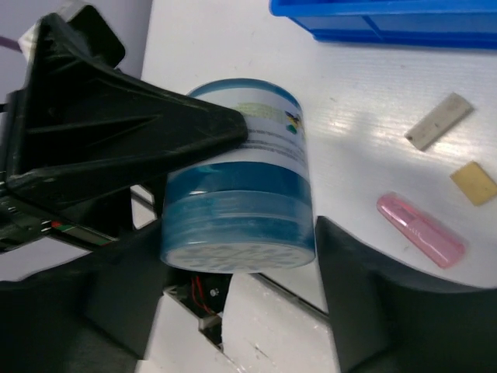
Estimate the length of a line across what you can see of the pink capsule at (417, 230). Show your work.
Physical size ≈ 2.8 cm
Opposite edges: (409, 240), (429, 217)
Size in pixels = sqrt((429 - 409)^2 + (240 - 217)^2) = 30 px
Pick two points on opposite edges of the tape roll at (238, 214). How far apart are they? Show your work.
Physical size ≈ 5.5 cm
Opposite edges: (169, 176), (307, 176)
Size in pixels = 307 - 169 = 138 px
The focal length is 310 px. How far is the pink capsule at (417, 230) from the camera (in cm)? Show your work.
Depth = focal length * physical size / size in pixels = 310 * 2.8 / 30 = 28.9 cm
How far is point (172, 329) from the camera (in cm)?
55.2
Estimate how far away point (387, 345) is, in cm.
6.9
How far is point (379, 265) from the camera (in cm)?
8.6
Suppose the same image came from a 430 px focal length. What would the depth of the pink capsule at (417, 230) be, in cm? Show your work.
Depth = focal length * physical size / size in pixels = 430 * 2.8 / 30 = 40.1 cm
